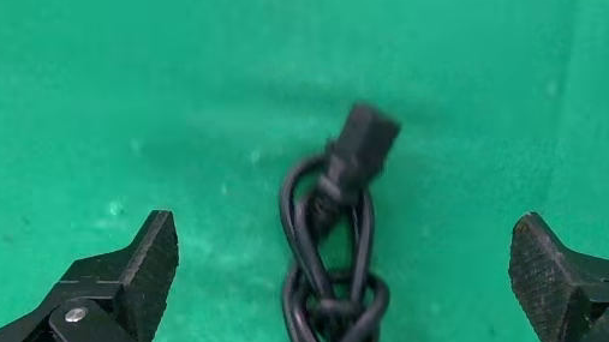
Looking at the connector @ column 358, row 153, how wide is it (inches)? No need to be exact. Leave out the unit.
1
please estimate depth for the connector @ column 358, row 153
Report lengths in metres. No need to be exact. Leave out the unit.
0.21
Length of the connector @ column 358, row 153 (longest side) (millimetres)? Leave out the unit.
41
